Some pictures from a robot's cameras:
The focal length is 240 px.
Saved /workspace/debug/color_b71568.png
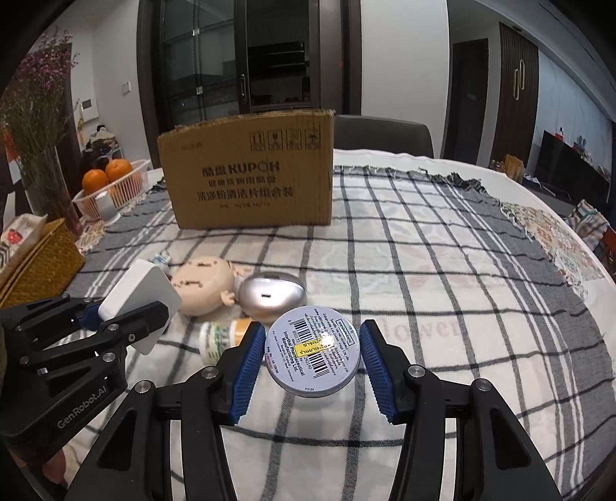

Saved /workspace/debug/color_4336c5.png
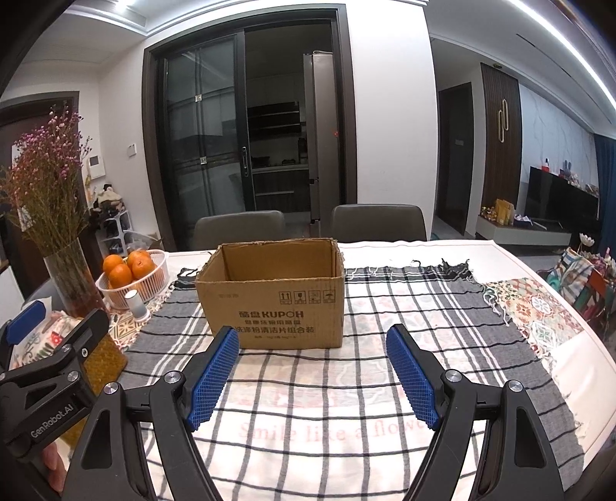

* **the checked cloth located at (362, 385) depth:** 32.8 centimeters
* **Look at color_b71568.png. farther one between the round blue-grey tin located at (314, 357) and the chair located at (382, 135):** the chair
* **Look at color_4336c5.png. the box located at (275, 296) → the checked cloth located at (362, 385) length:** 19.2 centimeters
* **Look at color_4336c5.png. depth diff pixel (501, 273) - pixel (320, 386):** 23.4 centimeters
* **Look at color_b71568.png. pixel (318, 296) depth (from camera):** 23.0 centimeters
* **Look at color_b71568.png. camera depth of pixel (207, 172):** 26.6 centimeters
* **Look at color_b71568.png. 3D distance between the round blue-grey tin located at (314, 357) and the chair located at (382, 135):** 79.1 centimeters
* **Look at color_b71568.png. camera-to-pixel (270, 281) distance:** 20.5 centimeters
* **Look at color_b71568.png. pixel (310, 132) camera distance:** 23.5 centimeters
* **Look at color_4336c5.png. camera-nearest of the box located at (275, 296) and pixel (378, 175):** the box located at (275, 296)
